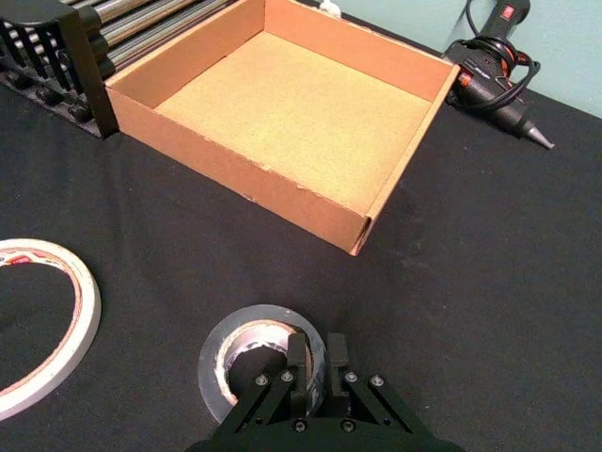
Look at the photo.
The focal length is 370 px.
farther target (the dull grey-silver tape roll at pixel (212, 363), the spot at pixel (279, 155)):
The spot at pixel (279, 155)
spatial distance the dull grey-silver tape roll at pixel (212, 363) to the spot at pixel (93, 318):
6.7 cm
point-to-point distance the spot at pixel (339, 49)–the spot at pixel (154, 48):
17.2 cm
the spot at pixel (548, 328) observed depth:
22.5 cm
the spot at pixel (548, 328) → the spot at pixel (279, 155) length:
21.3 cm
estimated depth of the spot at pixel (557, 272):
25.1 cm
